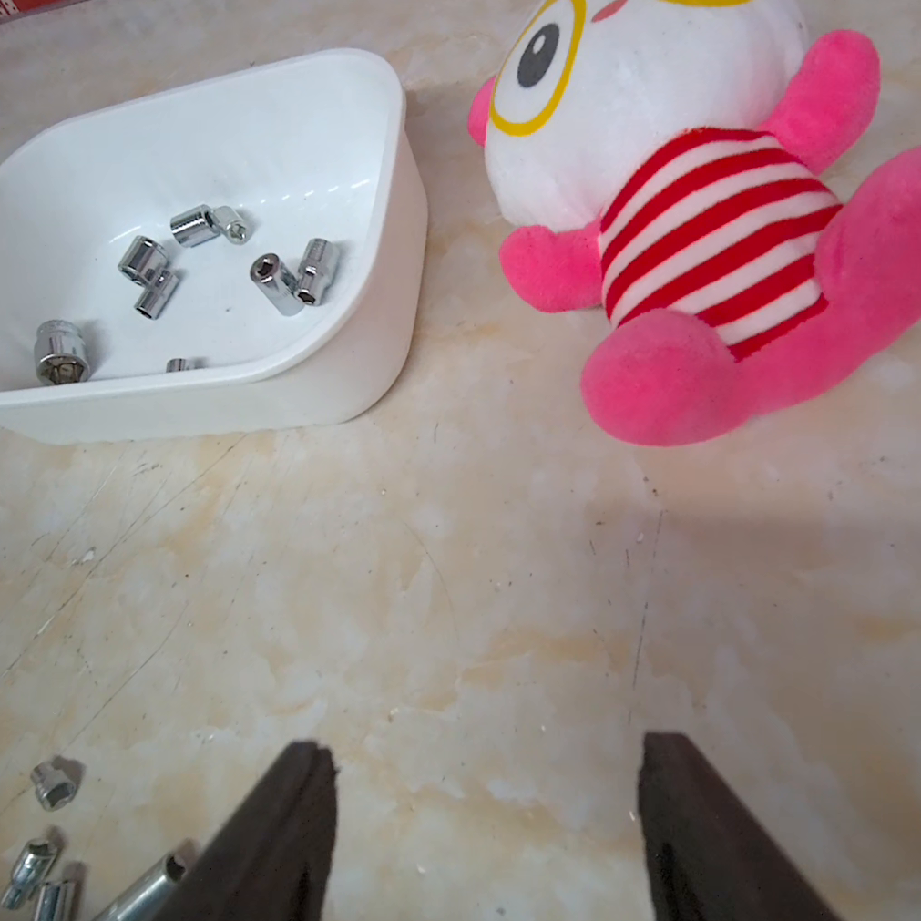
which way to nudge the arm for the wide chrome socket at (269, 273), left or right left
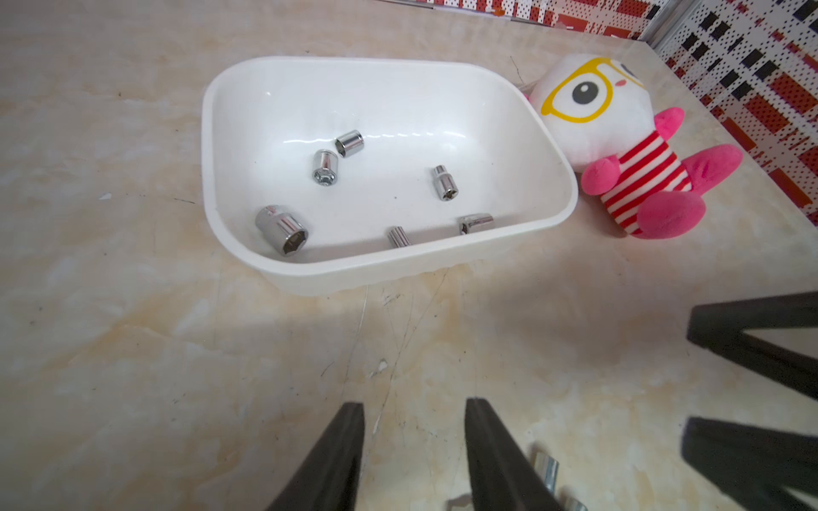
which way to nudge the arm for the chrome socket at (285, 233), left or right left
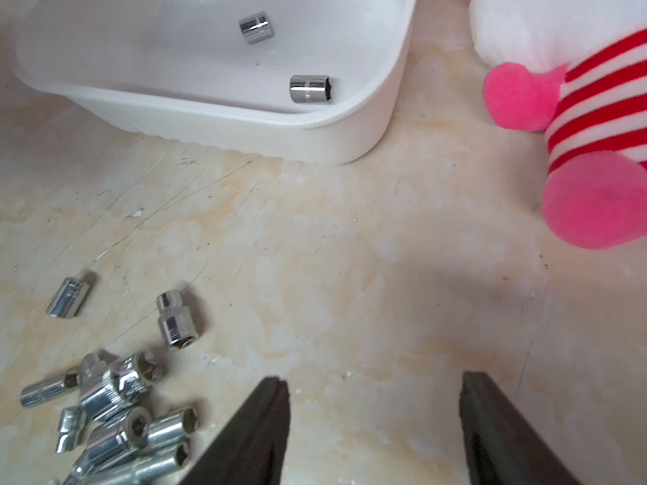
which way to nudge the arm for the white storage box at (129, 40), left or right left
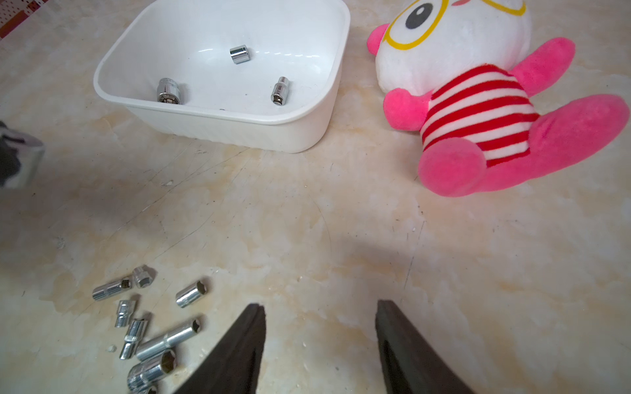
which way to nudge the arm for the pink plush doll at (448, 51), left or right right
